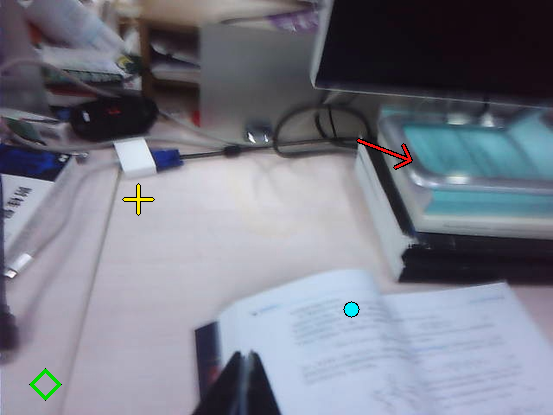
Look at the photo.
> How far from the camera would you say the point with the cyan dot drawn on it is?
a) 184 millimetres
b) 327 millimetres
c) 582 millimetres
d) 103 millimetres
b) 327 millimetres
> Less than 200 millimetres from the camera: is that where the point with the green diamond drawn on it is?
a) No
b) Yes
a) No
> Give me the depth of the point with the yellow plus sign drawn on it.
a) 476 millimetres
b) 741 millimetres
a) 476 millimetres
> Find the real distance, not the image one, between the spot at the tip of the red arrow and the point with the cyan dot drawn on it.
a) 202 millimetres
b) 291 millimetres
a) 202 millimetres
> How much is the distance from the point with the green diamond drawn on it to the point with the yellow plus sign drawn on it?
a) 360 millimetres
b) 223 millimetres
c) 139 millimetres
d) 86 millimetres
b) 223 millimetres
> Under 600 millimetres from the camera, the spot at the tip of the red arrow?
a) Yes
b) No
a) Yes
